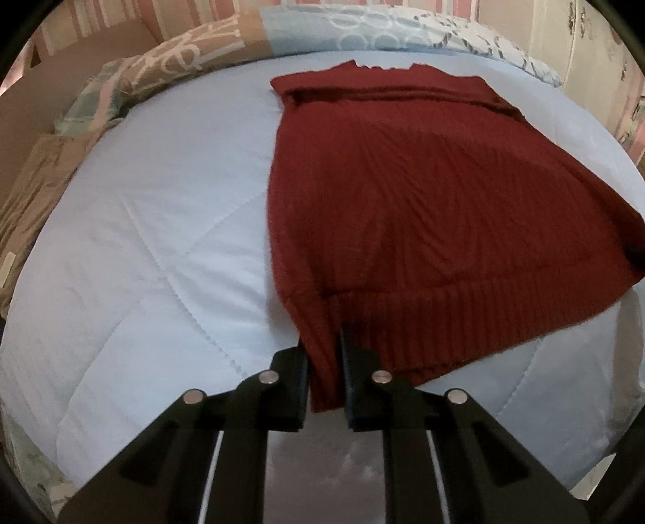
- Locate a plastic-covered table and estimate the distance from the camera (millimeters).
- This photo doesn't show any plastic-covered table.
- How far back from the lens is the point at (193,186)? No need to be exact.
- 223 mm
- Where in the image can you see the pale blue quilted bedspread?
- (153,258)
